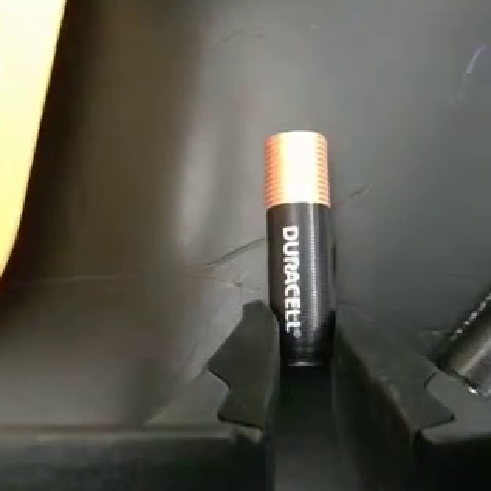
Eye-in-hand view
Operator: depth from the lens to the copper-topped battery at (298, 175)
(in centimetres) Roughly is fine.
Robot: I'd say 11 cm.
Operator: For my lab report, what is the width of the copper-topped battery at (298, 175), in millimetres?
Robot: Looks like 13 mm.
